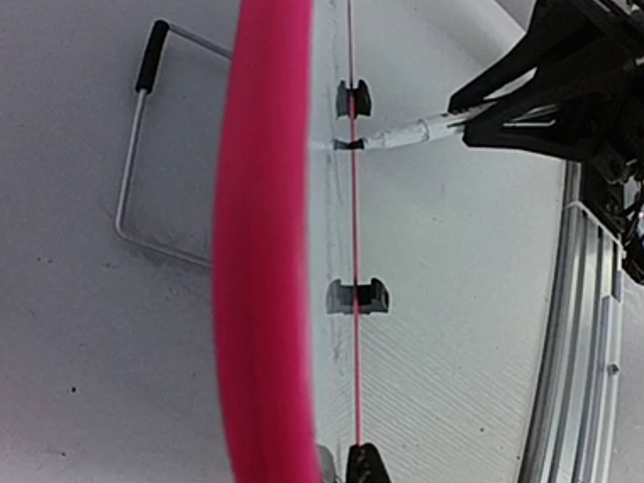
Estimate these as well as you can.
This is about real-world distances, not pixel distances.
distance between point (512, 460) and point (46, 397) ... 32.0 centimeters
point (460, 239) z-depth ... 45.5 centimeters
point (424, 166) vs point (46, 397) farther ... point (424, 166)
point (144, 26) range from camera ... 35.9 centimeters
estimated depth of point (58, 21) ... 32.1 centimeters
